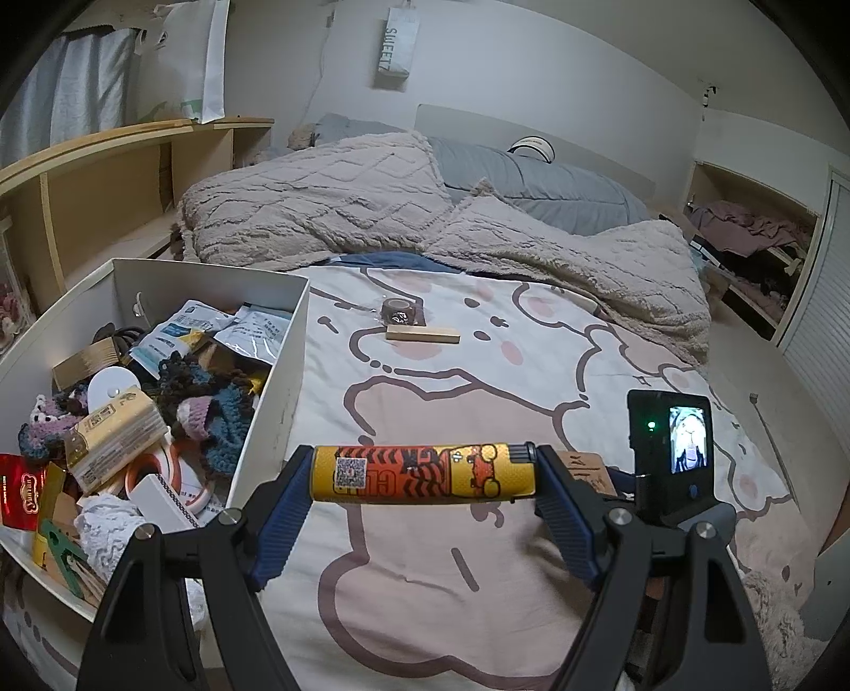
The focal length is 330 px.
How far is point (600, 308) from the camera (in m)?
0.560
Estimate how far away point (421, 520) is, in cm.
23.9
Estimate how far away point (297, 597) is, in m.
0.167
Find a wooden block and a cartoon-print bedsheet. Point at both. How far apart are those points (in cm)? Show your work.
Wooden block: at (432, 334), depth: about 43.0 cm
Cartoon-print bedsheet: at (388, 598), depth: about 18.0 cm
Offset across the image: about 20.2 cm
Depth offset = 43.0 - 18.0 = 25.0 cm
Distance = sqrt(offset across the image^2 + depth offset^2) = sqrt(20.2^2 + 25.0^2) = 32.1 cm
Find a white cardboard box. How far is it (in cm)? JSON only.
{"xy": [205, 284], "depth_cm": 27.5}
